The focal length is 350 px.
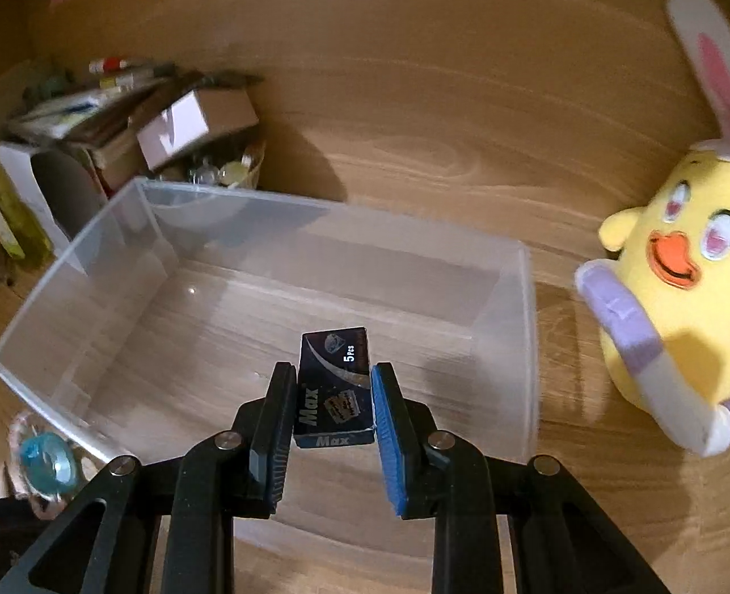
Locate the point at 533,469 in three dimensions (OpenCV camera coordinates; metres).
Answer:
(0.042, 0.041, 0.071)

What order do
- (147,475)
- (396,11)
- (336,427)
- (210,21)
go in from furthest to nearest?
(210,21)
(396,11)
(336,427)
(147,475)

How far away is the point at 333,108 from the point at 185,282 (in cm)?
17.7

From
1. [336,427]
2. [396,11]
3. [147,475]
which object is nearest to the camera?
[147,475]

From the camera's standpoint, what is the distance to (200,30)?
7.95 inches

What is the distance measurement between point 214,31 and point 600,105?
29.7 cm

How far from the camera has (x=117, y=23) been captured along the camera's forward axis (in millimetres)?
193

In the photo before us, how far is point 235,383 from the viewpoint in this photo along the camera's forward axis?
0.640ft

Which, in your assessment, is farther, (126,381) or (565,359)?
(565,359)

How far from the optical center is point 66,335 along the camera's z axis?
15.8 cm

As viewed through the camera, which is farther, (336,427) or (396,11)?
(396,11)

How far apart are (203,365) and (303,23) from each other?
247 millimetres

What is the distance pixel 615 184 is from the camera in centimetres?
21.3

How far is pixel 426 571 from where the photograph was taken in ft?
0.442

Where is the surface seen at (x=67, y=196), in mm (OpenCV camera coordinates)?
(-230, -78, 191)

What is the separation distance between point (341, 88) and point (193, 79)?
11.4 cm

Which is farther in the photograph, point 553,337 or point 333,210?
point 553,337

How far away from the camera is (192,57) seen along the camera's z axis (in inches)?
8.78

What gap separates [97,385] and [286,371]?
0.173 meters

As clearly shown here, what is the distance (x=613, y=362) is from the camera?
0.575ft

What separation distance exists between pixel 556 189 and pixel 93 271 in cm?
33.9

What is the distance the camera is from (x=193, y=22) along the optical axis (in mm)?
197

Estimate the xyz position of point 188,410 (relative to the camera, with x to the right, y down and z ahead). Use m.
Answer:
(-0.103, 0.069, 0.181)
